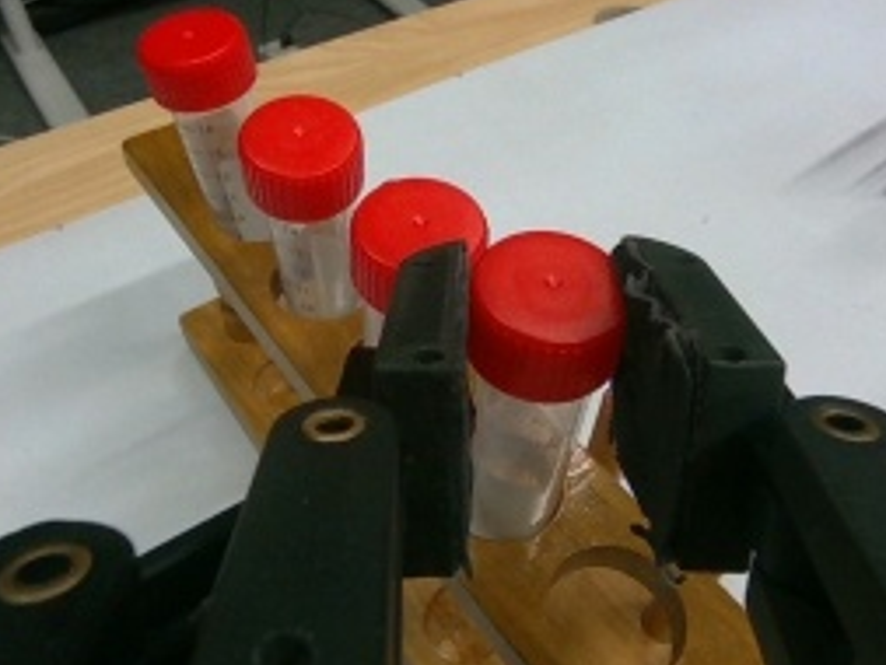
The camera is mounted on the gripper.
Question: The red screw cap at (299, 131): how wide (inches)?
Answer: The red screw cap at (299, 131) is approximately 0.8 inches in width.

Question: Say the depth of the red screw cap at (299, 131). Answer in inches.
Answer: The camera sees the red screw cap at (299, 131) at a depth of 5.1 inches.

